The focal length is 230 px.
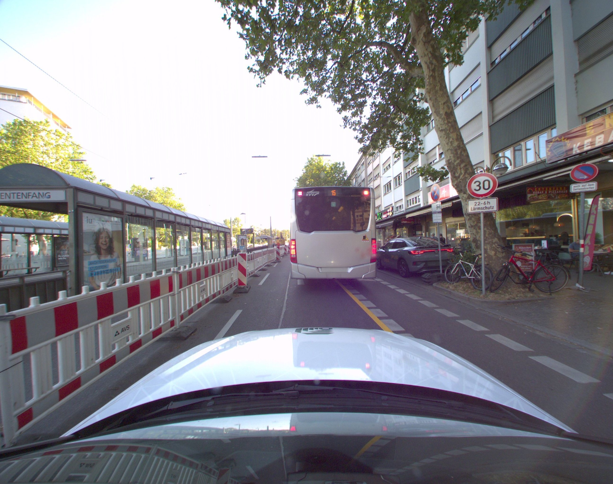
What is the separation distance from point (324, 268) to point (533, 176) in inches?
323

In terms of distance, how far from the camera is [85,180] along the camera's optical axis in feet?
17.8

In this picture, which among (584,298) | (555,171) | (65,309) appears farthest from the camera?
(555,171)

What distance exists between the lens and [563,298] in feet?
16.4

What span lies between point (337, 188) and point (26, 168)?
6845 millimetres

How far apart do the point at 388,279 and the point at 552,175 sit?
6274 millimetres

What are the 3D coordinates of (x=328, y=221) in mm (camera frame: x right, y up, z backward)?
(508, 552, -6589)

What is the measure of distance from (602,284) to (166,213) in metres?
13.3

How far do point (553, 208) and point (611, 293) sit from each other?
39.1 ft

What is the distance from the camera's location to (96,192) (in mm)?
5308

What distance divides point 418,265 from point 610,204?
7.10 m

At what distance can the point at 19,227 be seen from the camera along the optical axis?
36.3ft

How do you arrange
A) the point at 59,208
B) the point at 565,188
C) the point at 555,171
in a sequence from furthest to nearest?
the point at 565,188 → the point at 555,171 → the point at 59,208

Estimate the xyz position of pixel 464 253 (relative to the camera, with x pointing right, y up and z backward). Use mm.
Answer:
(4481, -381, -6673)

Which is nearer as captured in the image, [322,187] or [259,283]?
[322,187]

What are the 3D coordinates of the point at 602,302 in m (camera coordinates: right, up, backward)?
(5.90, -1.24, -4.64)

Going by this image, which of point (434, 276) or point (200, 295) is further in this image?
point (434, 276)

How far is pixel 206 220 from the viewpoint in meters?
13.0

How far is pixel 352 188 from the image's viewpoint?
663 cm

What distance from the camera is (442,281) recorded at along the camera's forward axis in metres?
7.45

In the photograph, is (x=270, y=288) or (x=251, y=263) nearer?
(x=270, y=288)

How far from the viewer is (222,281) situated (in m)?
7.01

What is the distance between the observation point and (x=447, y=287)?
262 inches
